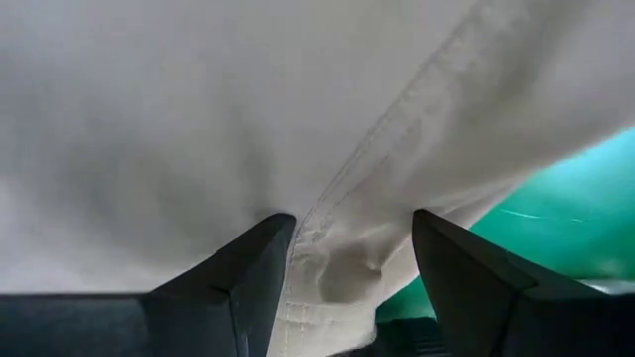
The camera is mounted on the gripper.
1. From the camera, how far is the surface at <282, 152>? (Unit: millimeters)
98
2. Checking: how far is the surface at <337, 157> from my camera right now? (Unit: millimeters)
100
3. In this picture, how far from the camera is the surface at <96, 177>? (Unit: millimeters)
93
